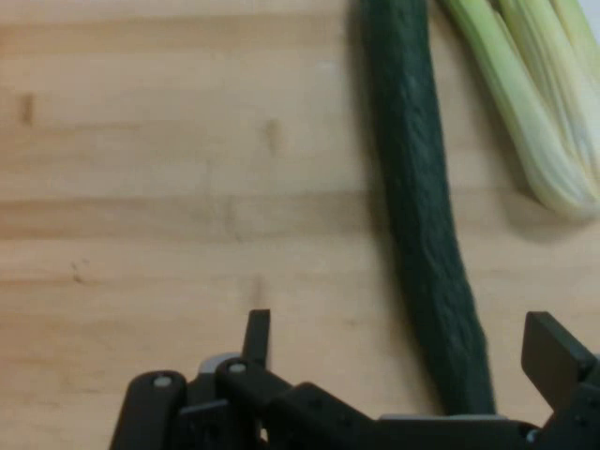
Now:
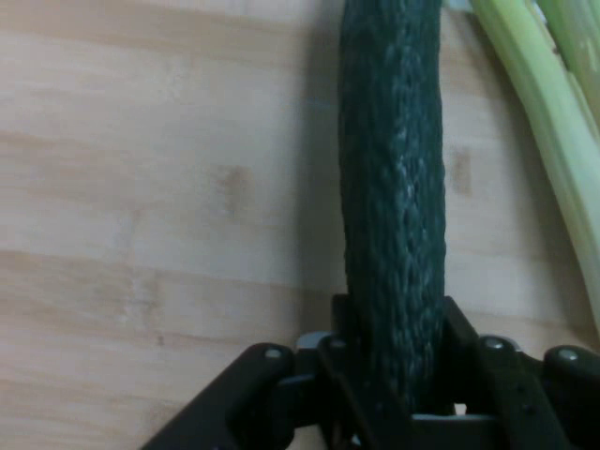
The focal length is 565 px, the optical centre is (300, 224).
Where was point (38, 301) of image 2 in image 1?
[158, 226]
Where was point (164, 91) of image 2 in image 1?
[212, 74]
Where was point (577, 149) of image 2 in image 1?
[504, 64]
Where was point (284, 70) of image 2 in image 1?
[293, 44]
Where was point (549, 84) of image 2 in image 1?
[482, 21]
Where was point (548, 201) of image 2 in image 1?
[495, 105]
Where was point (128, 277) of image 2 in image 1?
[212, 203]
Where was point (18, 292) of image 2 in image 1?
[144, 223]
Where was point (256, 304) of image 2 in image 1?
[298, 208]
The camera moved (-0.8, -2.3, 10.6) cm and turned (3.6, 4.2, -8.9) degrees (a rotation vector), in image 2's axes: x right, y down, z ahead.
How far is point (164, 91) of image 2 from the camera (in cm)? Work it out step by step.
In image 1: (212, 74)
Lens distortion: small
Without the rotation = (212, 74) rotated by (-3.6, -4.2, 8.9) degrees = (192, 95)
Shift in x = 192 - 164 = 28 px
Pixels from centre = 192 - 300 = -108 px
Depth = (focal length * move right - pixels from centre * move ahead) / shift = (565 * (-0.8) - (-108) * 10.6) / 28 = (-452 - (-1144.8)) / 28 = 692.8 / 28 = 24.7 cm
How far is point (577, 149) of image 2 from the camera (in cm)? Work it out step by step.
In image 1: (504, 64)
Lens distortion: small
Without the rotation = (504, 64) rotated by (-3.6, -4.2, 8.9) degrees = (475, 134)
Shift in x = 475 - 577 = -102 px
Pixels from centre = 475 - 300 = 175 px
Depth = (focal length * move right - pixels from centre * move ahead) / shift = (565 * (-0.8) - 175 * 10.6) / (-102) = (-452 - 1855) / (-102) = -2307 / (-102) = 22.6 cm
